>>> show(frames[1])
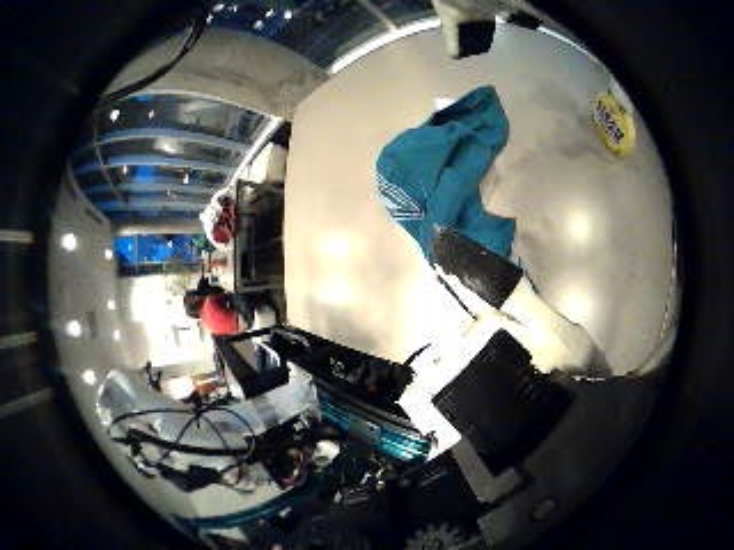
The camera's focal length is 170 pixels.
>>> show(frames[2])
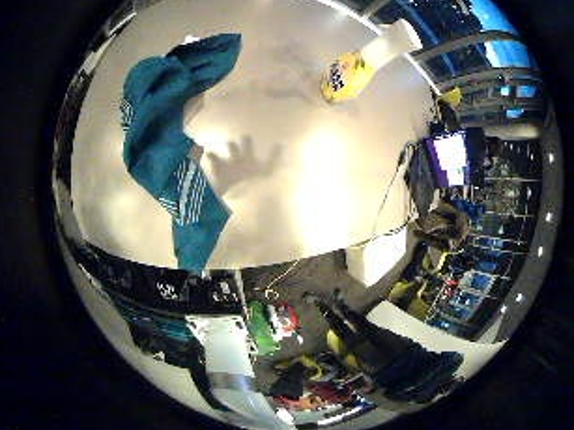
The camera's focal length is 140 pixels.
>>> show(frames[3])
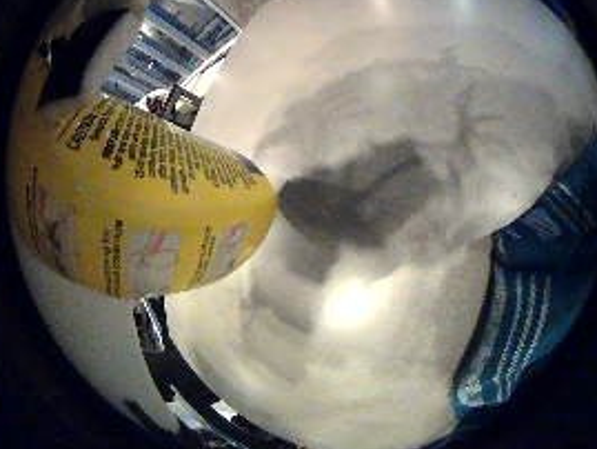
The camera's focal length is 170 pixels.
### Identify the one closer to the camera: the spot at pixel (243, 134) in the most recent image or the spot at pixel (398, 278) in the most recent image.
The spot at pixel (398, 278) in the most recent image.

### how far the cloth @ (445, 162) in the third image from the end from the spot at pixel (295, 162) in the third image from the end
About 579 millimetres.

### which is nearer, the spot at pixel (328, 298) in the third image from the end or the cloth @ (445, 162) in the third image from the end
The cloth @ (445, 162) in the third image from the end.

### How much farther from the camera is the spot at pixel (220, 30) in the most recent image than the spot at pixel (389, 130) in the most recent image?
About 1150 millimetres.

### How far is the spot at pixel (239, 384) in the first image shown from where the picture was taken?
About 477 millimetres.

